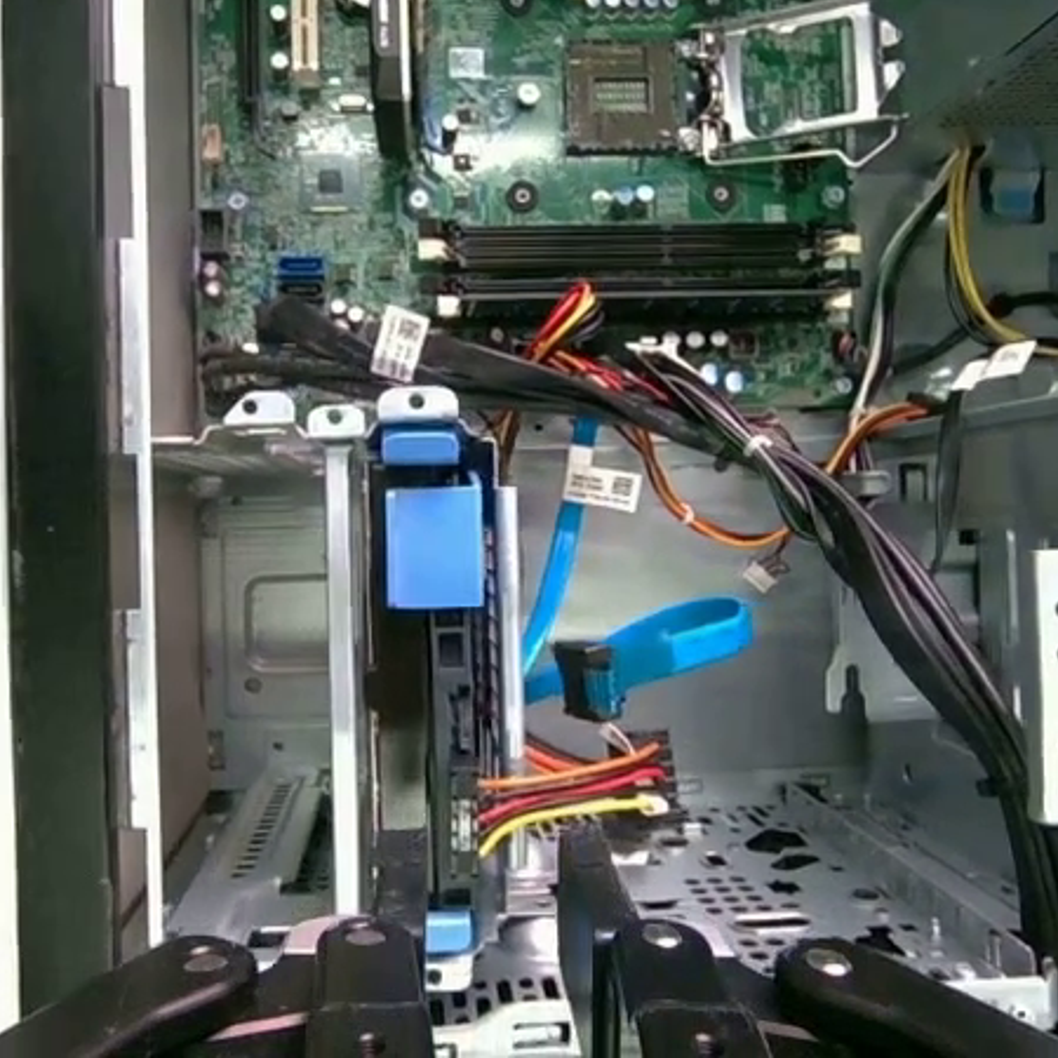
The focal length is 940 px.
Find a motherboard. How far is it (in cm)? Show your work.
Location: (450, 118)
Edge pixels: (198, 168), (847, 168)
Size in pixels = 847 - 198 = 649 px
True size ≈ 24.2 cm
Depth = focal length * true size / size in pixels = 940 * 24.2 / 649 = 35.1 cm
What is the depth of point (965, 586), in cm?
35.4
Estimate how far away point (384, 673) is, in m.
0.206
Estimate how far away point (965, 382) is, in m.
0.278
